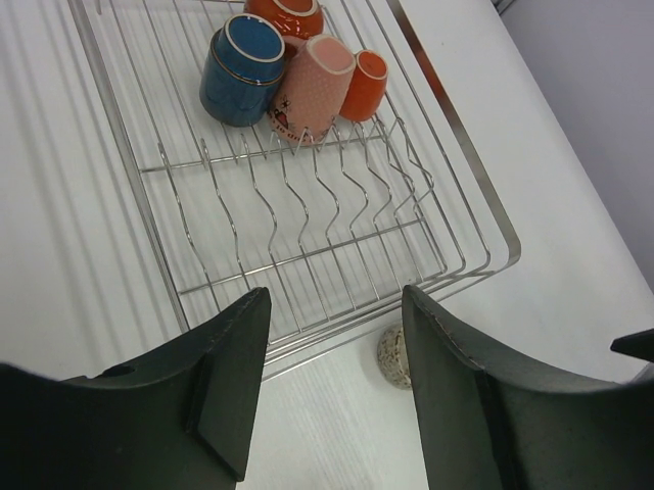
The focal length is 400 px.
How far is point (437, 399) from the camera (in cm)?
9.8
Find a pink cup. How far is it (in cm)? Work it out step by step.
Location: (305, 107)
Edge pixels: (290, 140), (336, 39)
Size in pixels = sqrt((336 - 290)^2 + (140 - 39)^2) = 111 px
Physical size: about 10.2 cm
Depth = focal length * physical size / size in pixels = 400 * 10.2 / 111 = 36.8 cm
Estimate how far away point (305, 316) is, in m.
0.372
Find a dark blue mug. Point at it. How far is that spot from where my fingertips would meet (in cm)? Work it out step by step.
Where the fingertips would meet: pixel (334, 297), depth: about 14.9 cm
Dark blue mug: pixel (243, 66), depth: about 32.2 cm
Ahead = object depth - fingertip depth = 32.2 - 14.9 = 17.3 cm
Right of the fingertips: about -7.3 cm
Down from the fingertips: about -16.4 cm
Straight-line distance = sqrt(ahead^2 + right^2 + down^2) = sqrt(17.3^2 + (-7.3)^2 + (-16.4)^2) = 24.9 cm
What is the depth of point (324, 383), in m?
0.363
